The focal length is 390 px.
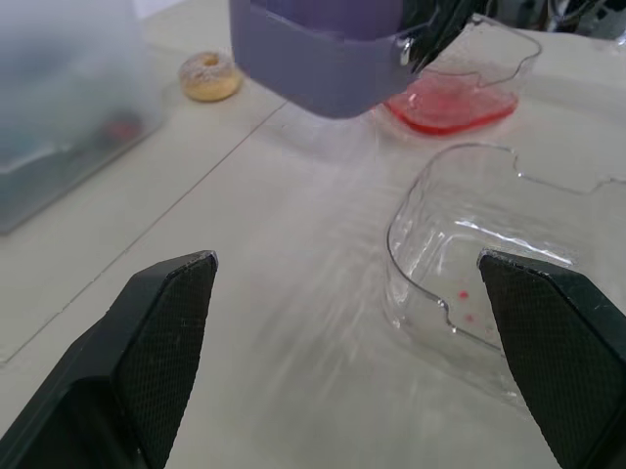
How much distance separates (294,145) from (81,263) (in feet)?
0.747

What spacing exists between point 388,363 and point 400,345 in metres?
0.016

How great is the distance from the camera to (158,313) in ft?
0.219

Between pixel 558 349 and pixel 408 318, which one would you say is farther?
pixel 408 318

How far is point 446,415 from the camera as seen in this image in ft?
0.715

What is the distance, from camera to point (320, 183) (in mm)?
362

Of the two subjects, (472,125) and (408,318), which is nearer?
(408,318)

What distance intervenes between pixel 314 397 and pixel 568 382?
0.181m

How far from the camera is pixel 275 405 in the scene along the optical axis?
225 mm

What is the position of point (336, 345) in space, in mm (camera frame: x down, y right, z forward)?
(72, 15, 250)

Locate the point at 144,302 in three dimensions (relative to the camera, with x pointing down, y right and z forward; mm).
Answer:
(12, -30, 67)

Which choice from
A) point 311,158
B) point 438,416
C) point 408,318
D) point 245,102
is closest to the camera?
point 438,416

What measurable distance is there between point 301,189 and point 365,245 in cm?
9.0

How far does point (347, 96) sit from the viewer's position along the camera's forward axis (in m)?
0.293

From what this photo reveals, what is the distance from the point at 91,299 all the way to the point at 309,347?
0.165 m

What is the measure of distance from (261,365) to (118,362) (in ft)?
0.643

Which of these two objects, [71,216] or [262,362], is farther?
[71,216]

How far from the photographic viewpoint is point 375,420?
21.7 centimetres

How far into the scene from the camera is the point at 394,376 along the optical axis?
0.769 feet

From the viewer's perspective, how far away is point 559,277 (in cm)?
7.3

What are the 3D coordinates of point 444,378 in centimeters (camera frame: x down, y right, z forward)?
(8.7, 8.0, 23.2)

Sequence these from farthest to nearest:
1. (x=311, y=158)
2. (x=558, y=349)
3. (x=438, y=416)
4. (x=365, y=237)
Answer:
1. (x=311, y=158)
2. (x=365, y=237)
3. (x=438, y=416)
4. (x=558, y=349)

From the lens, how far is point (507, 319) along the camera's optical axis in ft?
0.289
